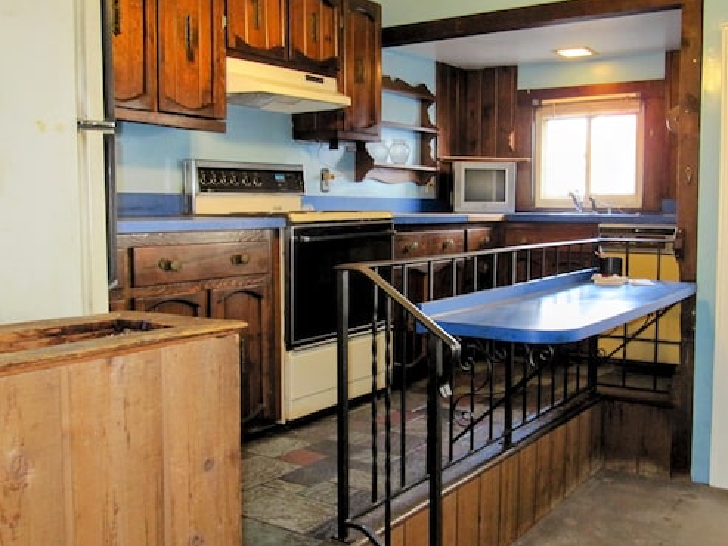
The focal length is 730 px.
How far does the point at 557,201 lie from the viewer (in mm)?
5824

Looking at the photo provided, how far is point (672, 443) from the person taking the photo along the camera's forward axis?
10.9 ft

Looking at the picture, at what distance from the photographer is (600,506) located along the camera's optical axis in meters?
3.03

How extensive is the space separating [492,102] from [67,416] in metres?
5.44

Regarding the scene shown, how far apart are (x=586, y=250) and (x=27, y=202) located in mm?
4023

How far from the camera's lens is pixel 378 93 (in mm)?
4163

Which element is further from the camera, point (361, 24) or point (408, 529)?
point (361, 24)

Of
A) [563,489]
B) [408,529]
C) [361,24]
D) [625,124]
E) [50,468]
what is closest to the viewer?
[50,468]

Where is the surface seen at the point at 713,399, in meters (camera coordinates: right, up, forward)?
(1.57, -0.57, 3.19)

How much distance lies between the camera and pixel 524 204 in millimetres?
5935

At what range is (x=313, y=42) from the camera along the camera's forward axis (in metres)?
3.71

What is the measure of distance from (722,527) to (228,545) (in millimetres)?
2318

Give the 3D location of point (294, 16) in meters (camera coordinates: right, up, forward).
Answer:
(-0.34, 1.27, 3.59)

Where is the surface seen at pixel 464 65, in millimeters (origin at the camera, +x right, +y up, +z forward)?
(824, 1702, 5893)

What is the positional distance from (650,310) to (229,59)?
2106 millimetres

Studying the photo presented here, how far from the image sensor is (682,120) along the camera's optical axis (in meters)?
3.18

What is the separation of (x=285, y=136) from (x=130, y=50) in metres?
1.34

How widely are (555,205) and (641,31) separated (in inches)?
62.7

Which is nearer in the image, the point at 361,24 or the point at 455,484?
the point at 455,484

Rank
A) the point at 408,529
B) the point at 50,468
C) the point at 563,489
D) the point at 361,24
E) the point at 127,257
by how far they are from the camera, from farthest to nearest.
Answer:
the point at 361,24 > the point at 563,489 > the point at 127,257 > the point at 408,529 > the point at 50,468

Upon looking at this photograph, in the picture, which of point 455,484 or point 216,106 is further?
point 216,106

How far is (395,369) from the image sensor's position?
13.6 ft

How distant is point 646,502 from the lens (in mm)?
3050
